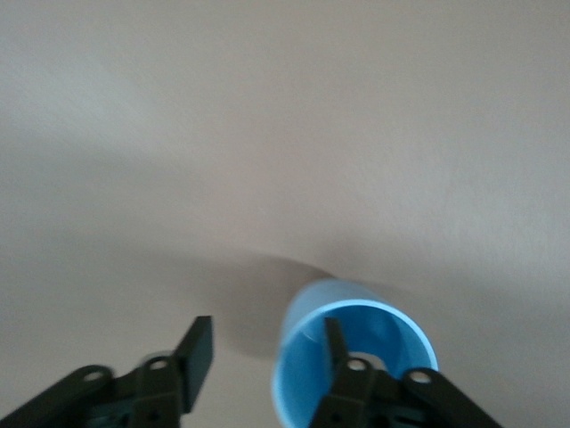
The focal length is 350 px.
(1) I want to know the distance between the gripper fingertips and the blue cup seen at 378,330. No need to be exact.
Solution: About 9 cm.
